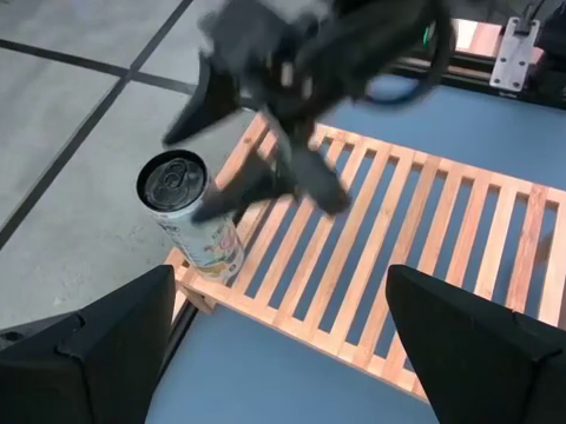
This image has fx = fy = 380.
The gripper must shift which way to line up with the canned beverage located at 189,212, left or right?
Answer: left
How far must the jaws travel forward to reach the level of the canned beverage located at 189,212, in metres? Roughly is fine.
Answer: 0.18
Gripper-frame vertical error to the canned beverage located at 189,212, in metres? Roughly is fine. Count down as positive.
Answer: 0.04
